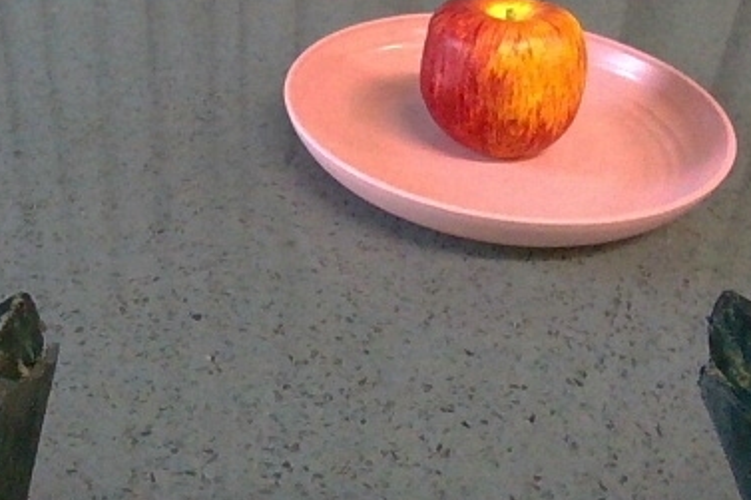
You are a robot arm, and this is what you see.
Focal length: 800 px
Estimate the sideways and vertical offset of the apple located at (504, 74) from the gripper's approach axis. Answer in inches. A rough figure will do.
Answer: Move 3 in right and 3 in down.
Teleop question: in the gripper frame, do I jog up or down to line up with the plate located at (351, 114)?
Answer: Shift down.
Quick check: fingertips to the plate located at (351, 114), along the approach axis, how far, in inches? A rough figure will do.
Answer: 10 in in the pointing direction.
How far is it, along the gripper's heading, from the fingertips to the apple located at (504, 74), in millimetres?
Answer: Approx. 210 mm.
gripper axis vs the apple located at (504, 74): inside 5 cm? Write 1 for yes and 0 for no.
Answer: 0
